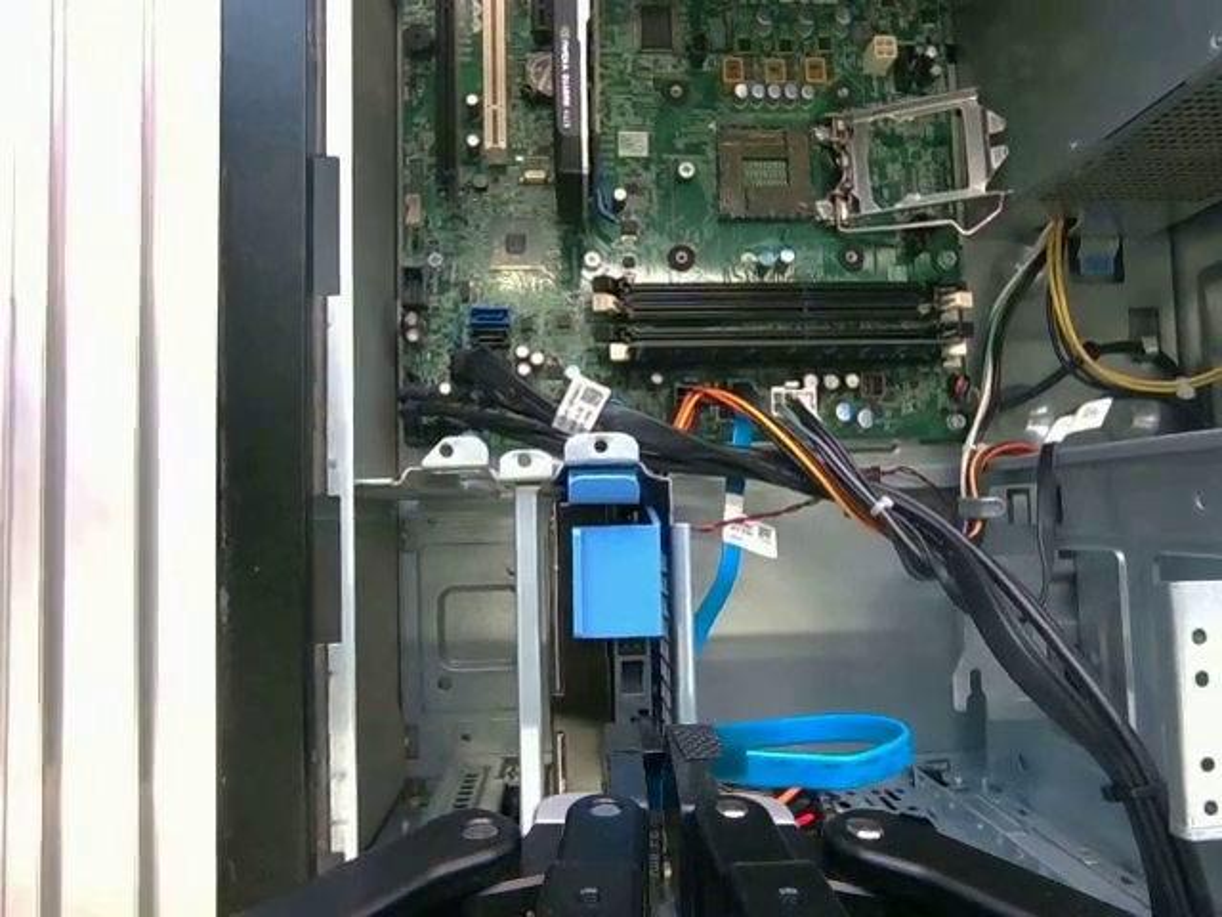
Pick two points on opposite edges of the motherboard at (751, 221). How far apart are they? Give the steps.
Physical size ~ 23.6 cm
Edge pixels: (401, 221), (955, 221)
Apparent size = 955 - 401 = 554 px
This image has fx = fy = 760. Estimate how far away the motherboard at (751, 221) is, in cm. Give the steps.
Depth = focal length * physical size / apparent size = 760 * 23.6 / 554 = 32.4 cm
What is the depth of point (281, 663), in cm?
15.6
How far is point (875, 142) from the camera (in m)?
0.334
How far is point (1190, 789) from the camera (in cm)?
17.7
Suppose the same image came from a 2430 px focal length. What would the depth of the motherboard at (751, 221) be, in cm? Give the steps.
Depth = focal length * physical size / apparent size = 2430 * 23.6 / 554 = 103.5 cm
